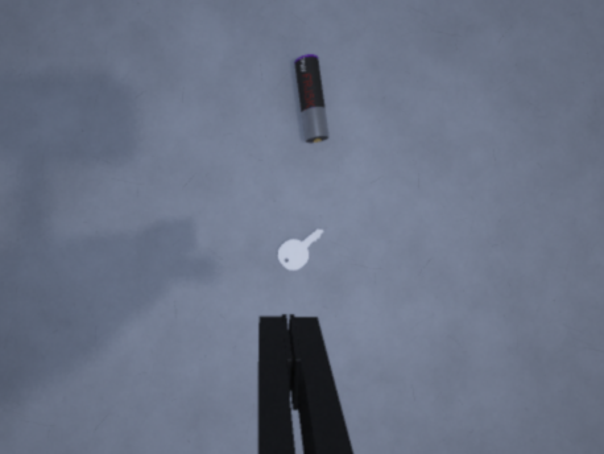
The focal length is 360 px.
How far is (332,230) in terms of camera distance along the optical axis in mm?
323

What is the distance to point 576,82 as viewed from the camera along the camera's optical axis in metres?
0.355

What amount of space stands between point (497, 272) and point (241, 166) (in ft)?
0.813

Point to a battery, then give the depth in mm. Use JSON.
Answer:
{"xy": [311, 98], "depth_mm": 302}

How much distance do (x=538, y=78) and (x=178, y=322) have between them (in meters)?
0.392

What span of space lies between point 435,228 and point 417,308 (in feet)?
0.238

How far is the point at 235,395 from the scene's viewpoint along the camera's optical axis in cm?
30.9

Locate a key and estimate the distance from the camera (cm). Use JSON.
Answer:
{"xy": [297, 251], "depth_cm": 31.5}

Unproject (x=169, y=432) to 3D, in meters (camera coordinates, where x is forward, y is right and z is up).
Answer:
(0.301, -0.116, -0.179)

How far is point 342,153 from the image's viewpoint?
32.6 centimetres

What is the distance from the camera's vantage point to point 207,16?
0.313 m

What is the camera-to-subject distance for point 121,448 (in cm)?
29.5

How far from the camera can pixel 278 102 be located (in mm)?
320

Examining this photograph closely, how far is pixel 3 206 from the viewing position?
0.286 m

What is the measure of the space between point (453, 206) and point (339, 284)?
12.4cm

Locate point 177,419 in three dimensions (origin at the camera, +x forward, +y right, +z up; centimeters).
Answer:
(30.2, -11.0, -16.8)
